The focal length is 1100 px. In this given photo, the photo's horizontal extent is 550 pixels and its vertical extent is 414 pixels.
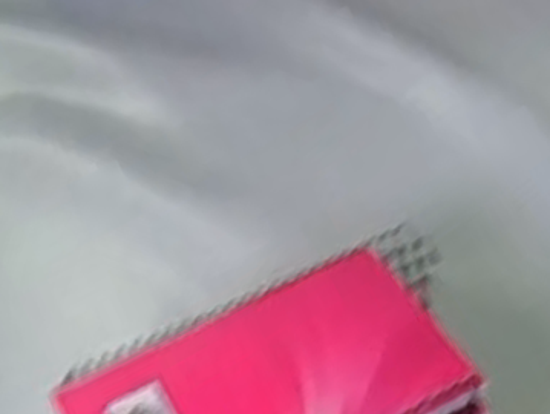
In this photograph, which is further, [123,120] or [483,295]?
[123,120]

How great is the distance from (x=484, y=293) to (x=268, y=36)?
0.745ft

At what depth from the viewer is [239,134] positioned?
0.60 meters

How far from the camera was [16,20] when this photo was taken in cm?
70.5

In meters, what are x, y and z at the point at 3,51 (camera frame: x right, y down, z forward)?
(-0.162, -0.093, 0.683)

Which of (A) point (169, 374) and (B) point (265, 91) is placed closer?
(A) point (169, 374)

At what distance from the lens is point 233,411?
375 mm

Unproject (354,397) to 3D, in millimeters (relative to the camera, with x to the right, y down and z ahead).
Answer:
(27, 64, 370)

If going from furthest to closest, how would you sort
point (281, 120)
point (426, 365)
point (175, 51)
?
1. point (175, 51)
2. point (281, 120)
3. point (426, 365)

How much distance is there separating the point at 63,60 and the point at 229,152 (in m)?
0.14

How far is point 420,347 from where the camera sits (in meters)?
0.38

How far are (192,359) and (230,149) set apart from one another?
0.721 feet

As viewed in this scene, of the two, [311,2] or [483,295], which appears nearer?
[483,295]

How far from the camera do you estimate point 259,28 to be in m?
0.66

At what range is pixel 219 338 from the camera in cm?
39.7

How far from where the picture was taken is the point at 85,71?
66.1 centimetres

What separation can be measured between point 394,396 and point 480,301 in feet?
0.47

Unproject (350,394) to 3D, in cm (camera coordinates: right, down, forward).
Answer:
(2.5, 6.4, 37.1)

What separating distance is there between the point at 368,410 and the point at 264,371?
0.04 m

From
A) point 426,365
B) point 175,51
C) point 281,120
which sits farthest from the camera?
point 175,51

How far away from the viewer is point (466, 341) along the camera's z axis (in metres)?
0.49

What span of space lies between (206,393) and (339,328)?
5.2 cm

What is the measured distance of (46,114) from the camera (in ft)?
2.10
